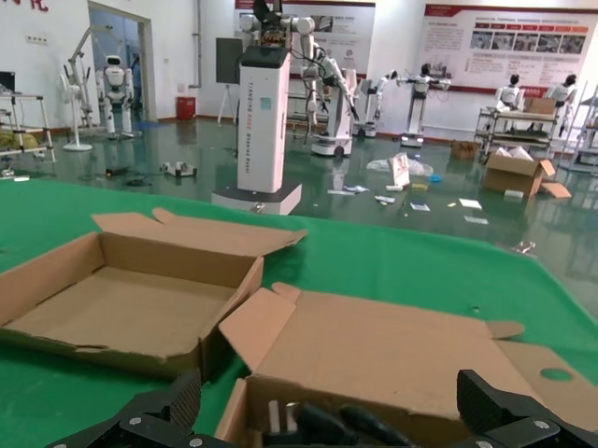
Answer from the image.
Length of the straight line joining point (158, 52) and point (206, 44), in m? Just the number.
0.95
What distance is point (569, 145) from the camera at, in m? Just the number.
5.64
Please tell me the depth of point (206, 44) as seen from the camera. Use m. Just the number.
6.98
